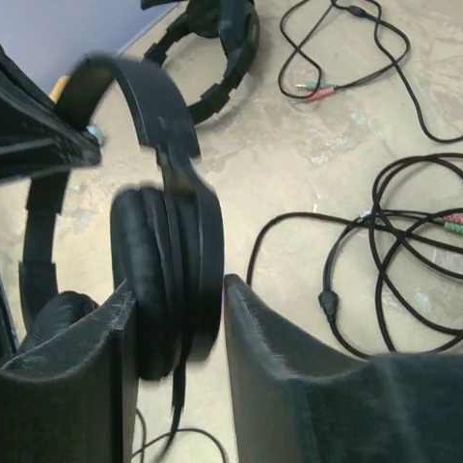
- Are the gripper fingertips closer than 260 mm to the headphones at (231,19)? Yes or no?
= No.
- Are the gripper fingertips closer than 10 mm to the round padded earcup at (137,209)? Yes or no?
= No.
